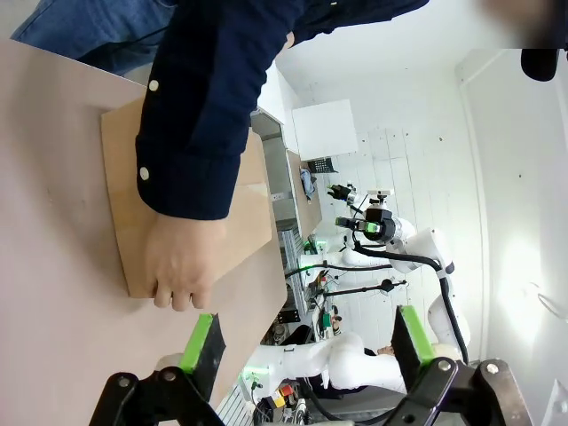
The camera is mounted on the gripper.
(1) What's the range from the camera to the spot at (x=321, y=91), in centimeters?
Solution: 311.8
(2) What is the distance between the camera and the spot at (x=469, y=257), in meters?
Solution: 2.945
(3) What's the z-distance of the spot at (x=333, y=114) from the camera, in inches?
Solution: 84.5
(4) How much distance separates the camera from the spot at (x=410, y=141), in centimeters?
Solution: 296.1
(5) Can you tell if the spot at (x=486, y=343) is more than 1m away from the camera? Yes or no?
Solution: Yes
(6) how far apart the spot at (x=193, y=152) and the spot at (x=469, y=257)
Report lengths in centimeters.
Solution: 336.7
